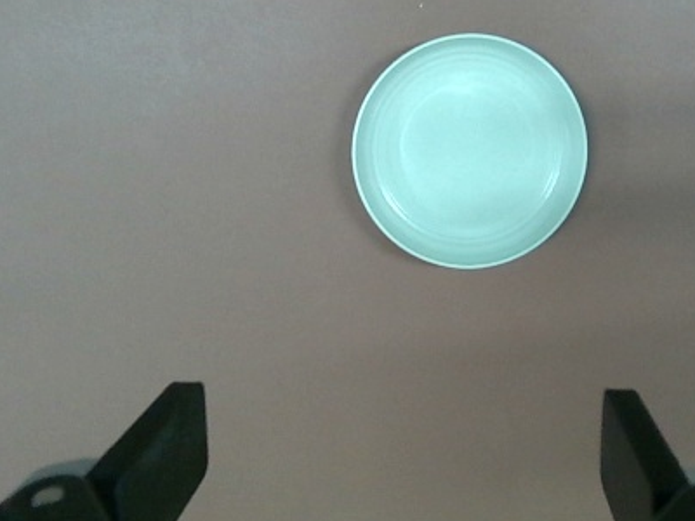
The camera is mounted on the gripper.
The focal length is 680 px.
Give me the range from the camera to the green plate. 53.4 cm
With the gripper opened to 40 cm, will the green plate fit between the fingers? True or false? true
